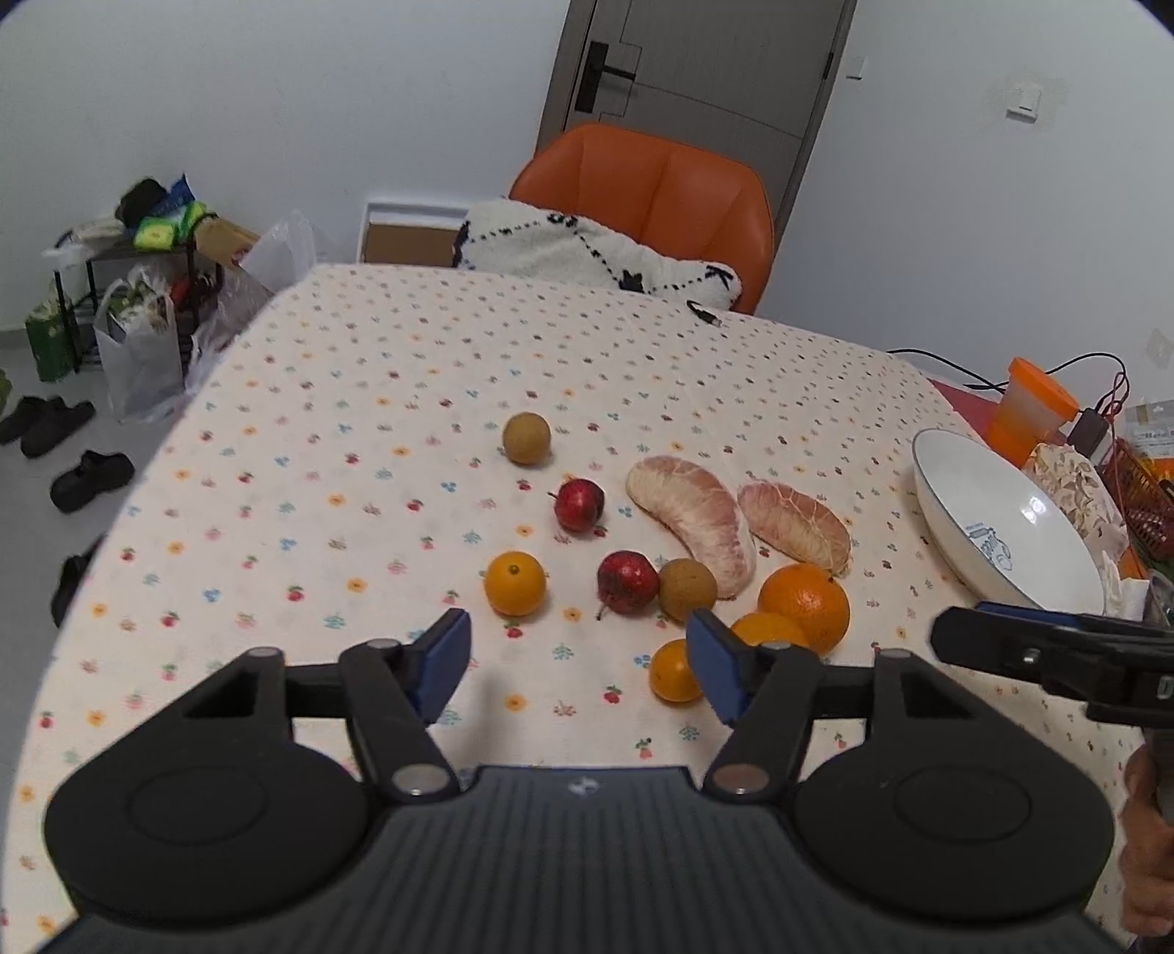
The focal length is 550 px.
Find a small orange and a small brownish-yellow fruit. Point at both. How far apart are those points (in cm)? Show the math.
Small orange: pixel (515, 581), depth ≈ 20.0 cm
Small brownish-yellow fruit: pixel (527, 432), depth ≈ 27.4 cm
Gap across the image ≈ 6.3 cm
Depth gap = 27.4 − 20.0 = 7.4 cm
Total distance = √(gap across the image² + depth gap²) = √(6.3² + 7.4²) = 9.7 cm
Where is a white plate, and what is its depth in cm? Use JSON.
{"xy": [1000, 531], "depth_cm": 34.3}
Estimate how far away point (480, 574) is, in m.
0.22
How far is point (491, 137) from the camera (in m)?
1.34
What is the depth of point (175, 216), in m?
1.14
